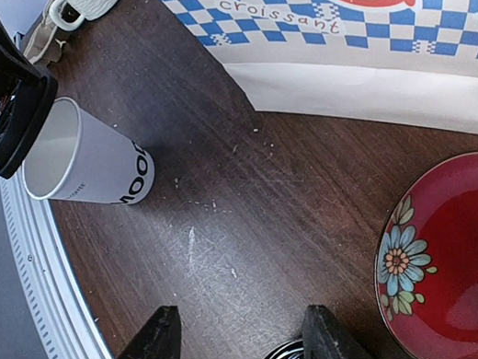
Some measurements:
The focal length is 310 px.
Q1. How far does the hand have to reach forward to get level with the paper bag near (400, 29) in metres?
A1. 0.074 m

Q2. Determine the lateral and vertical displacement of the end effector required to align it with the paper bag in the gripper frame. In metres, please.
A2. right 0.075 m, up 0.091 m

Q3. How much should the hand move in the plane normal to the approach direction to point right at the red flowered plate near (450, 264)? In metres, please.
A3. right 0.150 m, down 0.054 m

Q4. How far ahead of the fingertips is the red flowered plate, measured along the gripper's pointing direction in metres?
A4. 0.068 m

